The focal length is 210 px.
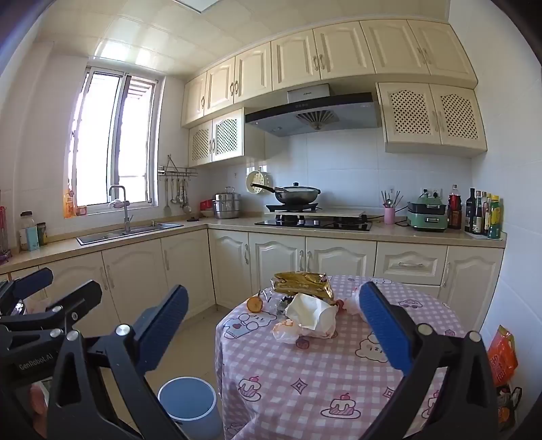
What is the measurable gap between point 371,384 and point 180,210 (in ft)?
6.903

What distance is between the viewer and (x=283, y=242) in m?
1.267

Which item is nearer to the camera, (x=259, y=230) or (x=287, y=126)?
(x=259, y=230)

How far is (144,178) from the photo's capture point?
1.764 metres

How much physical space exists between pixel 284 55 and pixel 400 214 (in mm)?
1500

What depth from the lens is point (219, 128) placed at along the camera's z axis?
1754mm

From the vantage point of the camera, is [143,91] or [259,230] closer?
[259,230]

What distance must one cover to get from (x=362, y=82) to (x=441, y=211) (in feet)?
3.149

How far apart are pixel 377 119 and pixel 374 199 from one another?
0.608 m

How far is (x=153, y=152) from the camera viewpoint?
1713 mm

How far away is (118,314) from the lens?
929 millimetres

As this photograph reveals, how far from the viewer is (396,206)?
1.348m

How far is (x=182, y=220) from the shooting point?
6.333 feet

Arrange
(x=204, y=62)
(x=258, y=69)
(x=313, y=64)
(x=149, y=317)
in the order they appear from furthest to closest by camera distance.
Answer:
(x=204, y=62) → (x=258, y=69) → (x=313, y=64) → (x=149, y=317)

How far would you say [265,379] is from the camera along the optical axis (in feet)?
0.877

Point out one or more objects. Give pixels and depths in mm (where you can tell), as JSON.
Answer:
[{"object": "pink checked cloth", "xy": [305, 376], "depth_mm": 272}, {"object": "blue bin", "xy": [188, 403]}, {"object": "gold foil bag", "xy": [301, 286], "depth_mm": 437}, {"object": "orange bag", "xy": [503, 354]}]

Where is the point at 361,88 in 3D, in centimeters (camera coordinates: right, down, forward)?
(62.1, -97.1, 113.3)

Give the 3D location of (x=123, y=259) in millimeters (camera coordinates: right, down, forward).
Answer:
(-878, 195, 986)
